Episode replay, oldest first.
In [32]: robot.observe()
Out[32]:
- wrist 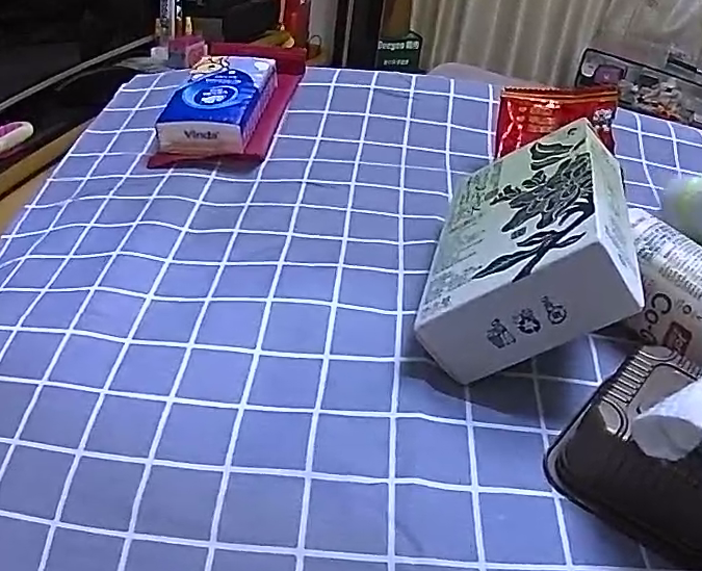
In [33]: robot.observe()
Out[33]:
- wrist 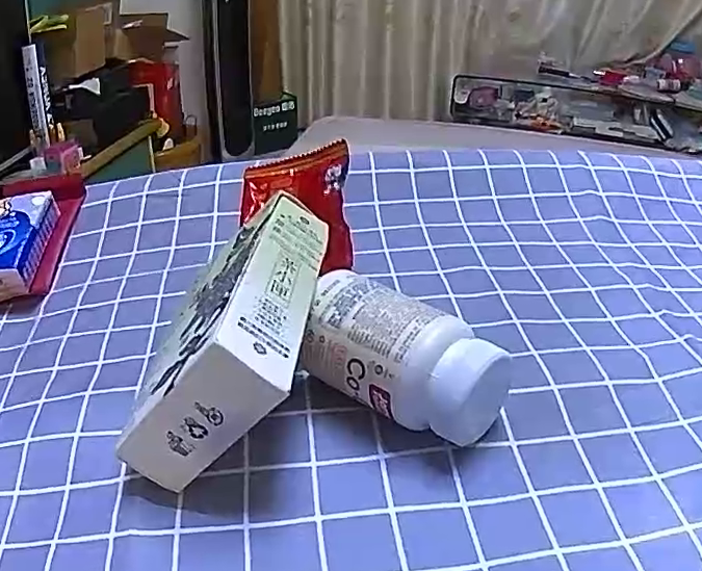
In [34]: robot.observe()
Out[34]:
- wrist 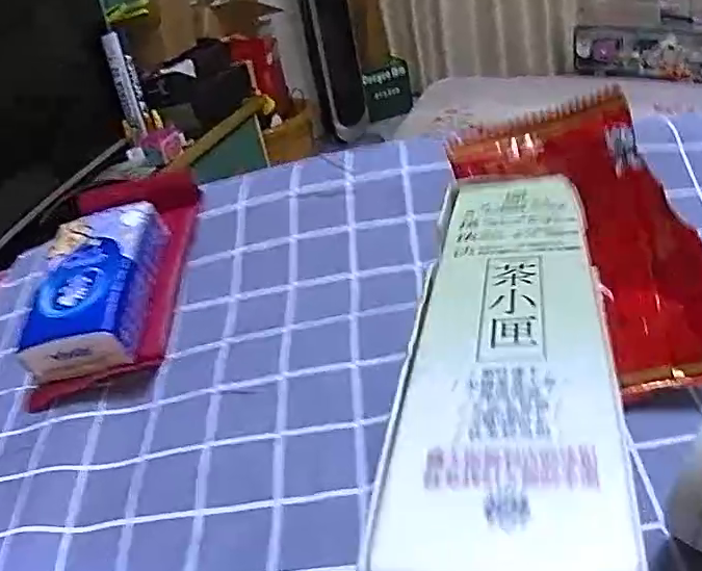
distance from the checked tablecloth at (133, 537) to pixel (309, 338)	4 inches
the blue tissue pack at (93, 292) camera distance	10 inches
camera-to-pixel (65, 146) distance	64 inches
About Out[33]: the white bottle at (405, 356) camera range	9 inches
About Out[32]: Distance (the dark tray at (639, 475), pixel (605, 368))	3 inches
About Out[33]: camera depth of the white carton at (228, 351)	8 inches
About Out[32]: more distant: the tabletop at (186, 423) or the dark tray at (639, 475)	The tabletop
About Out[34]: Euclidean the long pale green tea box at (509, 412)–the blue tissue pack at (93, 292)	9 inches
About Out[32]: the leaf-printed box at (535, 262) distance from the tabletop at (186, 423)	5 inches
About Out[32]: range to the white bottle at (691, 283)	9 inches
